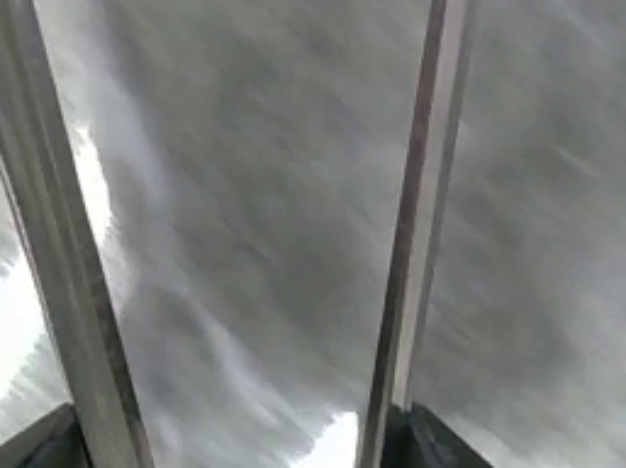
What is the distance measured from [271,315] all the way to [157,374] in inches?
0.84

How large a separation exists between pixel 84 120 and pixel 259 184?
2.7cm

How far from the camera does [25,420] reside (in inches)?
6.16

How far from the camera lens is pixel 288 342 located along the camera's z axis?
5.90 inches

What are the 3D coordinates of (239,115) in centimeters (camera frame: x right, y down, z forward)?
(-1.1, -1.7, 13.9)

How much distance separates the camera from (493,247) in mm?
144

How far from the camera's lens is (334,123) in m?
0.139

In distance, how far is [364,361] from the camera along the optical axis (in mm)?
150

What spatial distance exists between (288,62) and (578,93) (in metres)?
0.041

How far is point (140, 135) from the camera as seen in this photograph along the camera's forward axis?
14.0cm

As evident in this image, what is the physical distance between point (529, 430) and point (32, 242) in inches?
3.27

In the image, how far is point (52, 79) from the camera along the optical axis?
5.45 inches

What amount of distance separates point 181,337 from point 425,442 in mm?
45

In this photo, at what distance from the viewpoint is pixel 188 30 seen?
0.136m

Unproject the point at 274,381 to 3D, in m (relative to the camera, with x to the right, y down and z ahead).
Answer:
(-0.006, 0.024, 0.152)

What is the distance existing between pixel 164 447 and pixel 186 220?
4.0cm

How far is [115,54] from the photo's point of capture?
137mm

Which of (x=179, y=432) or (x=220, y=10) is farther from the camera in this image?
(x=179, y=432)

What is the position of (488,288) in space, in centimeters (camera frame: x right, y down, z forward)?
(2.6, 0.8, 14.6)
